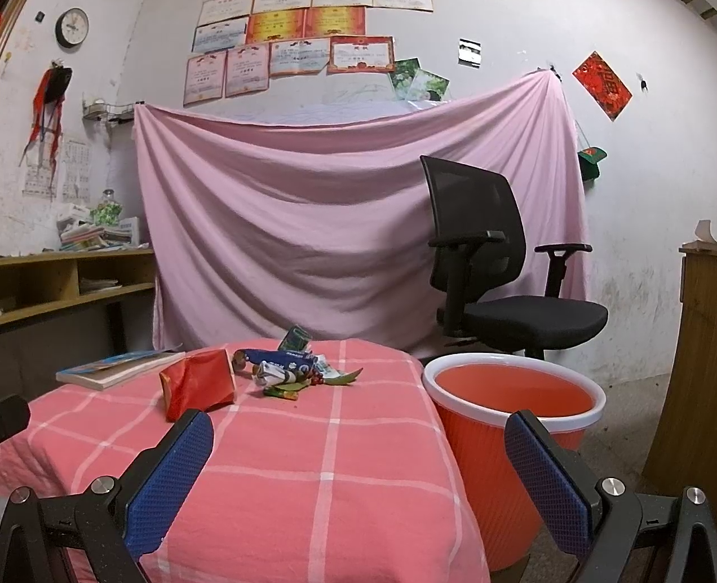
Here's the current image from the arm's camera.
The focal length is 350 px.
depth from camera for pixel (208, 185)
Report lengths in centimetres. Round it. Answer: About 118 centimetres.
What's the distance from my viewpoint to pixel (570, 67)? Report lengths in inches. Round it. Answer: About 48 inches.
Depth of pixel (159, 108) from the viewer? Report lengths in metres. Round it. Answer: About 1.14 metres.
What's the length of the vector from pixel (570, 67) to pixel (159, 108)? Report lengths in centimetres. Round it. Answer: About 192 centimetres.
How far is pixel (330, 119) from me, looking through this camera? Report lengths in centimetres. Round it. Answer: About 125 centimetres.
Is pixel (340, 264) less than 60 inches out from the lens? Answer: Yep.
